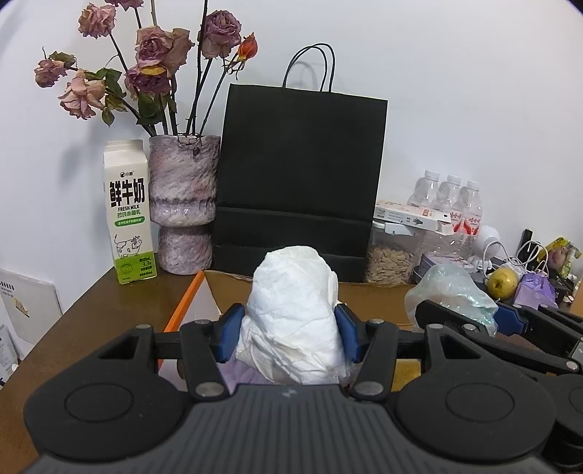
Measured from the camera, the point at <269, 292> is 132mm away.
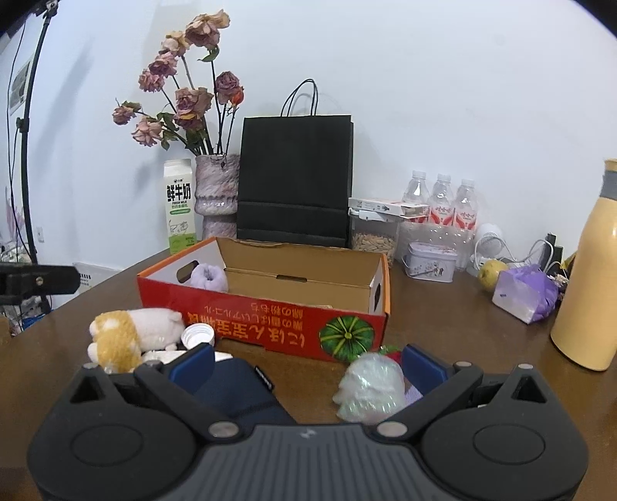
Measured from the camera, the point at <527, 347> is 332mm away.
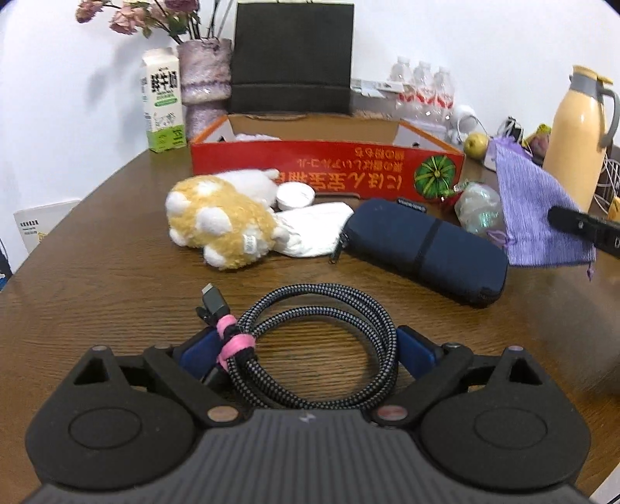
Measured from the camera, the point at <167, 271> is 215mm away.
